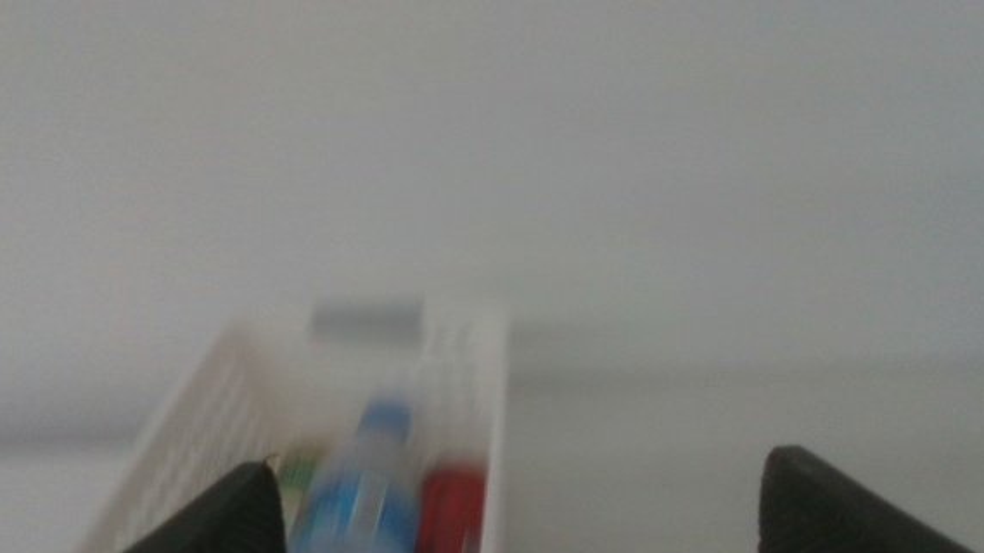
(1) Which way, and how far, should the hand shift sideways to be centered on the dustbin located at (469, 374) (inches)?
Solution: Maybe 0.8 in left.
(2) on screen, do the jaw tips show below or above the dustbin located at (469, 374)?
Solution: In the camera image, the jaw tips are below the dustbin located at (469, 374).
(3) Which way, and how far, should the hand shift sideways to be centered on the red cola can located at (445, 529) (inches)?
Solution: Maybe 1.3 in left.
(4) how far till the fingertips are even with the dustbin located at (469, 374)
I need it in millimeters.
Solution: Roughly 362 mm ahead of the tips.
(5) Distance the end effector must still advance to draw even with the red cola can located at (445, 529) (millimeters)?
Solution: Something like 268 mm.
